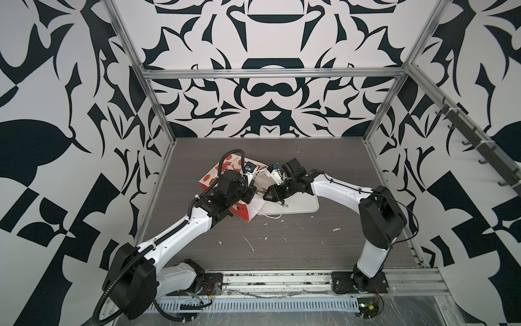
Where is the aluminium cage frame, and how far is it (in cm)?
(402, 71), 93.7 cm
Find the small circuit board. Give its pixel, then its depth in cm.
(367, 306), 71.8 cm
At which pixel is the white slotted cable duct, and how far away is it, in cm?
(165, 306), 71.2 cm
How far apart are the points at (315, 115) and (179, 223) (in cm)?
93.5
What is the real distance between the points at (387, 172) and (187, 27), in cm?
116.4
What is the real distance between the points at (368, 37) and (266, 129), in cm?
64.7
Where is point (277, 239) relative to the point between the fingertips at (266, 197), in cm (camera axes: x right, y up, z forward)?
4.3, -17.3, -1.8
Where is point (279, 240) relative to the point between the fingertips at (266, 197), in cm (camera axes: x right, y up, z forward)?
5.4, -17.7, -1.8
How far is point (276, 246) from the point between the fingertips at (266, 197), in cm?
20.5
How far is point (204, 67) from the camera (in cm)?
95.0
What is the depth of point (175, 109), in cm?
112.0
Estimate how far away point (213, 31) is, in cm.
83.0
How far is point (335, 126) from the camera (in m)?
1.211
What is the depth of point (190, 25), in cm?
81.3
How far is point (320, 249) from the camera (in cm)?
83.8
